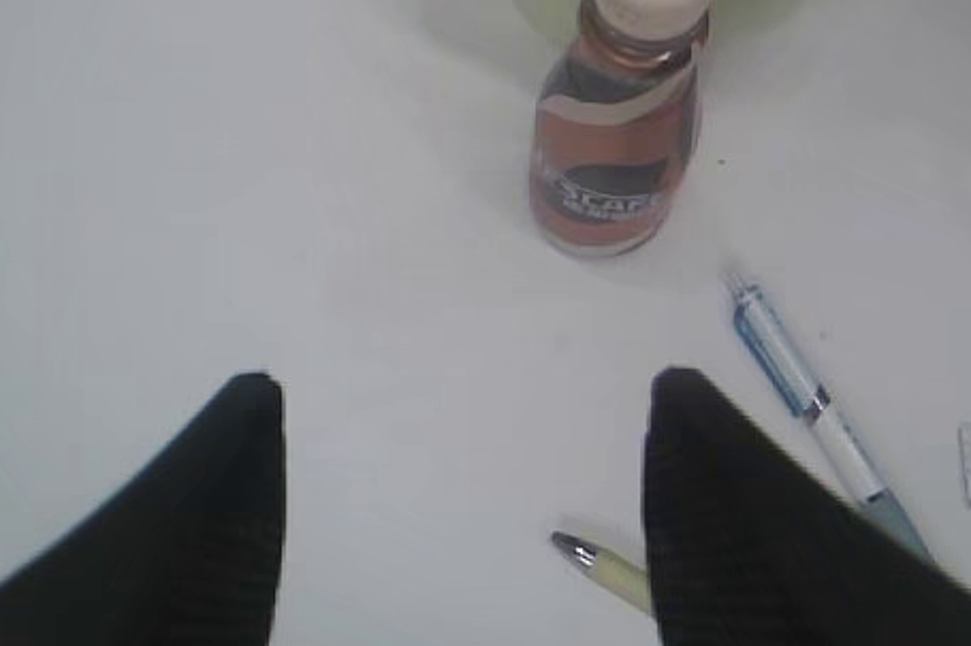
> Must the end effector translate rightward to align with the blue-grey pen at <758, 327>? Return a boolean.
true
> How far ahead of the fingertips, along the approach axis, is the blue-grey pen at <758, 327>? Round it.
I'd say 25 centimeters.
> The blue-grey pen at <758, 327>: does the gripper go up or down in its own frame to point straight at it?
You'd move down.
